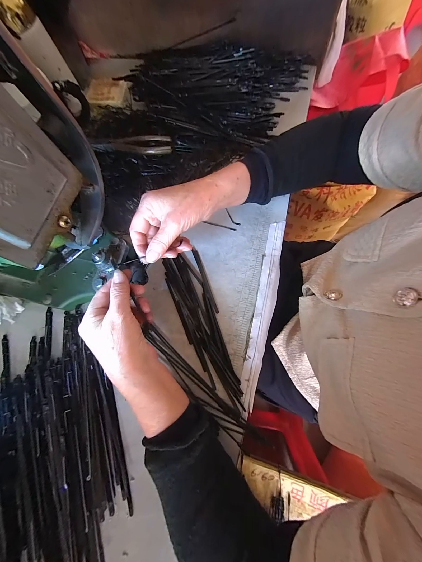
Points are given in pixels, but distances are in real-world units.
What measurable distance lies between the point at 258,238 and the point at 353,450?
25.1 centimetres

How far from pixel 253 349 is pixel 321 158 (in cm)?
28.6

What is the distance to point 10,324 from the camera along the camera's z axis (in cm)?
30.7

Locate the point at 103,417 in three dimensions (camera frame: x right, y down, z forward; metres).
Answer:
(-0.134, 0.169, 0.251)

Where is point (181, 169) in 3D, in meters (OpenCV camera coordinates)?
(-0.050, -0.190, 0.344)

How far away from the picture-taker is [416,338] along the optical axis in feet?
0.529

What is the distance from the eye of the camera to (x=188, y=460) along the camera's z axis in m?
0.169

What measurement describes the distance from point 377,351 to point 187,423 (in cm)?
18.2

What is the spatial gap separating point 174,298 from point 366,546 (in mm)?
261

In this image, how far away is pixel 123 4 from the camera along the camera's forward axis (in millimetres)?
393

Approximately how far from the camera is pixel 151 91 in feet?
1.198

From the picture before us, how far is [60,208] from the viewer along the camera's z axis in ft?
0.533

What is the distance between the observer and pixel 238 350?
0.856 ft

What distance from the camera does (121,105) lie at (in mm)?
408

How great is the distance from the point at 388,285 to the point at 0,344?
49.2 centimetres

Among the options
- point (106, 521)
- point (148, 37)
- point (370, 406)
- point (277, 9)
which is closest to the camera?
point (370, 406)

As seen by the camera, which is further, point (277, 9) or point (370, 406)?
point (277, 9)

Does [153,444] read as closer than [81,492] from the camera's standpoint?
Yes

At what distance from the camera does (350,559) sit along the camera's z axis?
0.123 meters

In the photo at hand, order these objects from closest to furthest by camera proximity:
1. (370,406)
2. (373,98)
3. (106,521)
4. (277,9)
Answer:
(370,406), (106,521), (277,9), (373,98)

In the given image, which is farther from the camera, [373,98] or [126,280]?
[373,98]

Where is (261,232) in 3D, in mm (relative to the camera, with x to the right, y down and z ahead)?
(76, -73, 305)
